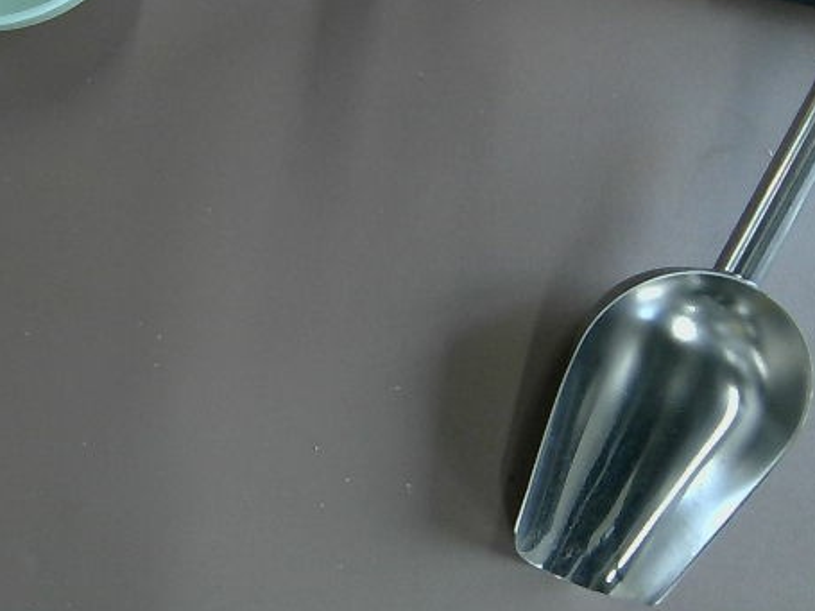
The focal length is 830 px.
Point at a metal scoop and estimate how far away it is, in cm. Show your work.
Pixel: (686, 384)
Opposite edges: (641, 277), (804, 407)
Span in pixels = √((804 - 641)² + (407 - 277)²) = 208 px
True span ≈ 8.3 cm
Distance from the camera = focal length × true span / span in pixels = 830 × 8.3 / 208 = 33.1 cm
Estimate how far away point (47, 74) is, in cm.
35.9
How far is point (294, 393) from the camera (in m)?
0.359
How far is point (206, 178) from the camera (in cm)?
36.2
